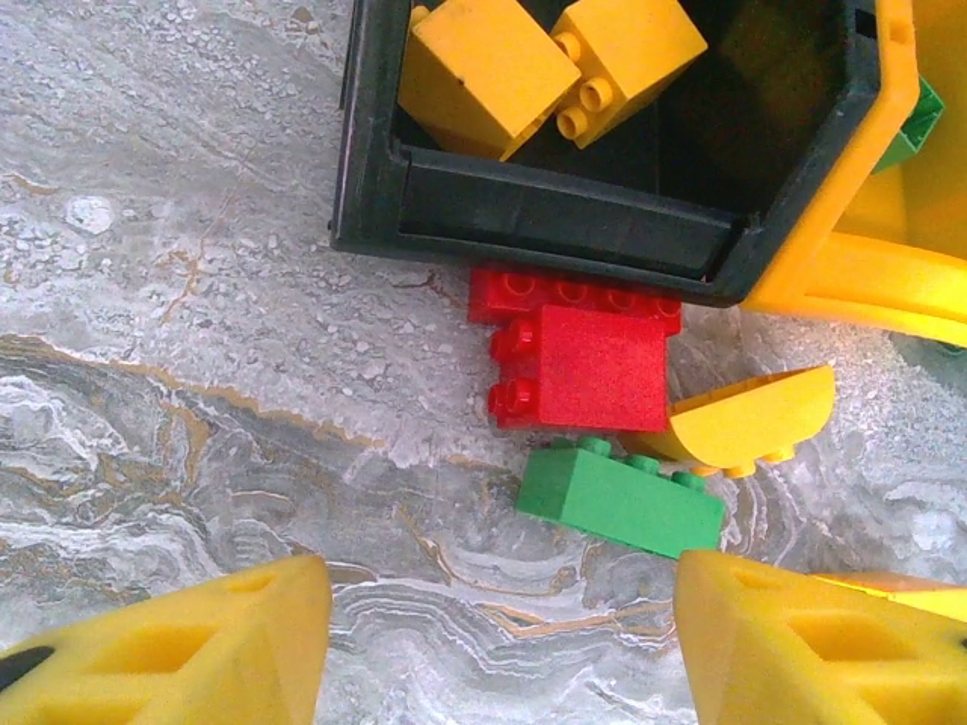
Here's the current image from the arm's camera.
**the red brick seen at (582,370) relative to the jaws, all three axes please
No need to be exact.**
The TCP reaches the red brick seen at (582,370) after a tool-frame translation of 0.02m right, 0.00m up and 0.07m forward.

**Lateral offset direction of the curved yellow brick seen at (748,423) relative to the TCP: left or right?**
Relative to the gripper, the curved yellow brick seen at (748,423) is on the right.

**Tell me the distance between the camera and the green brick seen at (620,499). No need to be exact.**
In this image, the depth of the green brick seen at (620,499) is roughly 0.15m.

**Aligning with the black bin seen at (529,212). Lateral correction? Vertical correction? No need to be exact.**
In its own frame, the gripper should go toward the black bin seen at (529,212) by 0.01m right and 0.04m up.

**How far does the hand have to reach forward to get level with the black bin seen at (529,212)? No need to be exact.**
To be level with the black bin seen at (529,212), the gripper must still advance 0.08m.

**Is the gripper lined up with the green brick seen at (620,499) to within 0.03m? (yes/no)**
no

